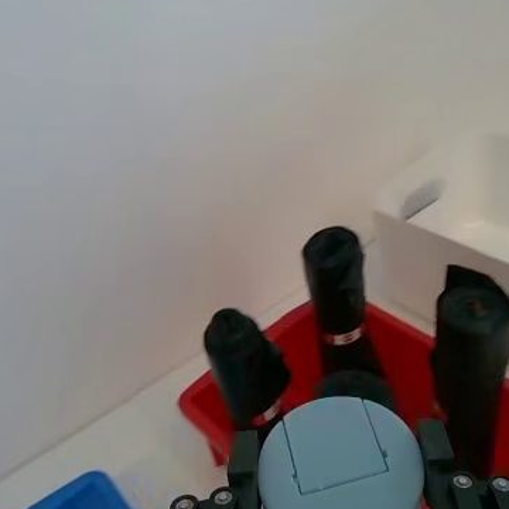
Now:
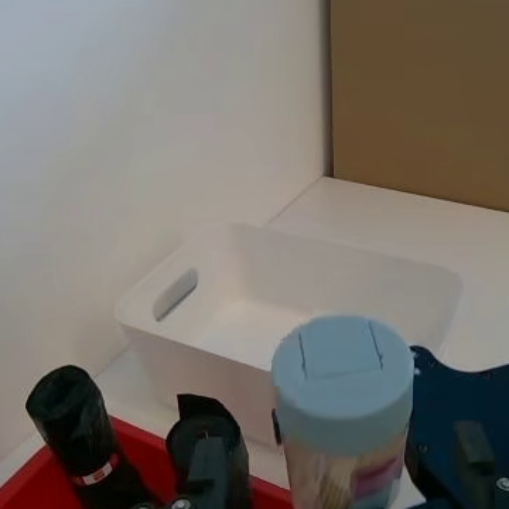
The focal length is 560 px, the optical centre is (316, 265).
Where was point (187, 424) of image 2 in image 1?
[456, 292]
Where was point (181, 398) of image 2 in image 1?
[451, 268]
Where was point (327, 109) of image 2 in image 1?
out of view
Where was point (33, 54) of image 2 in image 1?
out of view
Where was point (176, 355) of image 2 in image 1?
[425, 248]
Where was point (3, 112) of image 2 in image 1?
out of view
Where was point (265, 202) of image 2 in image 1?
out of view
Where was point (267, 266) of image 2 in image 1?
out of view
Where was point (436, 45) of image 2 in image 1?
out of view
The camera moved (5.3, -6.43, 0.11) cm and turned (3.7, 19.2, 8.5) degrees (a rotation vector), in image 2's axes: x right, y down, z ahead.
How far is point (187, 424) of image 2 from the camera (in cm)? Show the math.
In image 1: (456, 292)
Lens distortion: small
With the camera's turn undone = (456, 292) rotated by (-3.7, -19.2, -8.5) degrees = (271, 321)
Disparity in y = 321 − 424 = -103 px
Pixels from centre = 321 − 265 = 56 px
Depth = (focal length × move down − pixels from centre × move ahead) ÷ disparity = (560 × (-6.43) − 56 × 0.11) ÷ (-103) = (-3600.8 − 6.16) ÷ (-103) = -3606.96 ÷ (-103) = 35.0 cm
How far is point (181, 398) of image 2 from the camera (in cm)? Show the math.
In image 1: (451, 268)
Lens distortion: small
With the camera's turn undone = (451, 268) rotated by (-3.7, -19.2, -8.5) degrees = (263, 298)
Disparity in y = 298 − 398 = -100 px
Pixels from centre = 298 − 265 = 33 px
Depth = (focal length × move down − pixels from centre × move ahead) ÷ disparity = (560 × (-6.43) − 33 × 0.11) ÷ (-100) = (-3600.8 − 3.63) ÷ (-100) = -3604.43 ÷ (-100) = 36.0 cm
